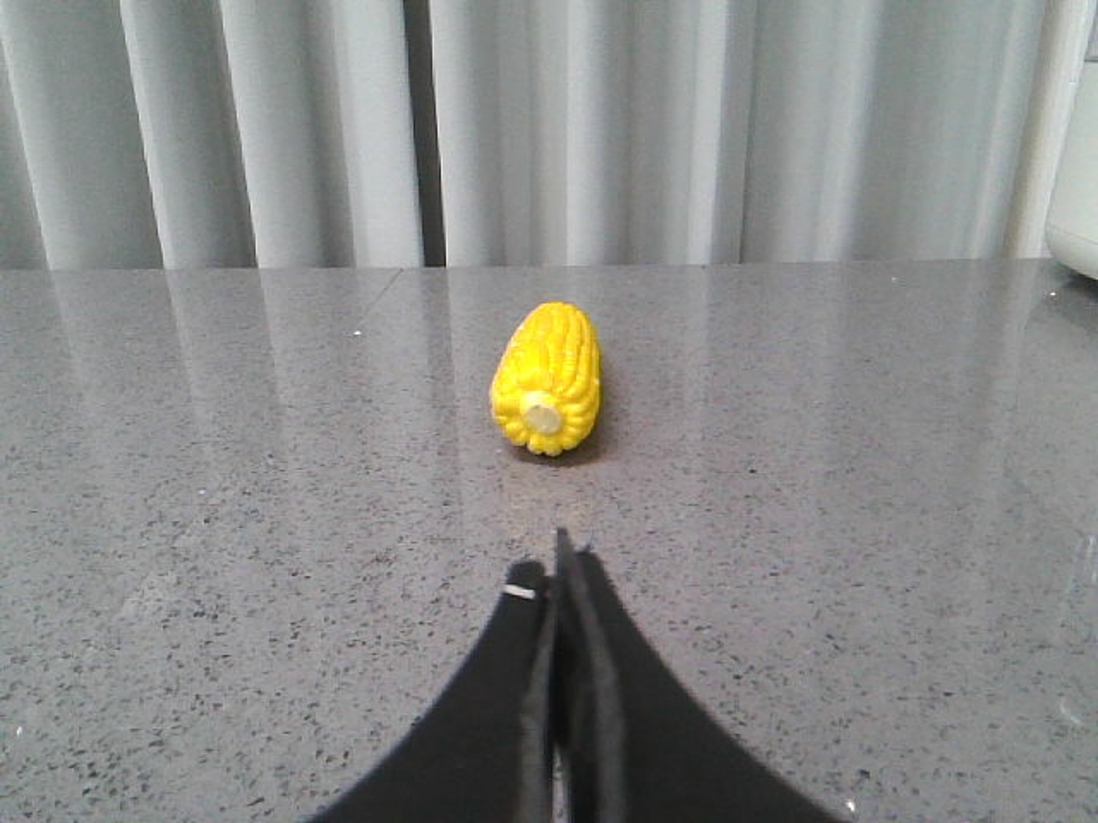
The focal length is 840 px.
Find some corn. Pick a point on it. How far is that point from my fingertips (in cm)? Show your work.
Where the fingertips would meet: at (565, 623), depth ≈ 11.7 cm
Corn: at (546, 376), depth ≈ 38.0 cm
Ahead = object depth - fingertip depth = 38.0 - 11.7 = 26.3 cm
Right of the fingertips ≈ -0.2 cm
Down from the fingertips ≈ -3.9 cm
Straight-line distance = sqrt(ahead^2 + right^2 + down^2) = sqrt(26.3^2 + (-0.2)^2 + (-3.9)^2) = 26.6 cm
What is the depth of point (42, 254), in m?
0.789
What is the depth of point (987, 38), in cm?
69.7
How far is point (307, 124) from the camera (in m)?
0.760
